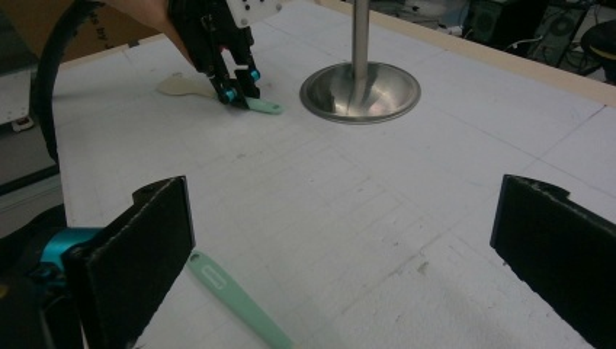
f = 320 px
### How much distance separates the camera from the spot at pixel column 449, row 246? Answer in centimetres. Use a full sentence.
Looking through the camera, the spot at pixel column 449, row 246 is about 22.8 centimetres away.

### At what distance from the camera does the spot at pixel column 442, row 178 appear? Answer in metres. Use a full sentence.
From the lens, the spot at pixel column 442, row 178 is about 0.276 metres away.

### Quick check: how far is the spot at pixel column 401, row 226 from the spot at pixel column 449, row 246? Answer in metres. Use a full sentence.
As the crow flies, the spot at pixel column 401, row 226 to the spot at pixel column 449, row 246 is 0.036 metres.

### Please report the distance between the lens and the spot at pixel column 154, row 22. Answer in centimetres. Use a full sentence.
The estimated depth of the spot at pixel column 154, row 22 from the camera is 32.7 centimetres.

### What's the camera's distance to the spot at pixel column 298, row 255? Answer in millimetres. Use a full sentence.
Measured from the camera, the spot at pixel column 298, row 255 is 234 millimetres away.

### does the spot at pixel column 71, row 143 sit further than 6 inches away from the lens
Yes.

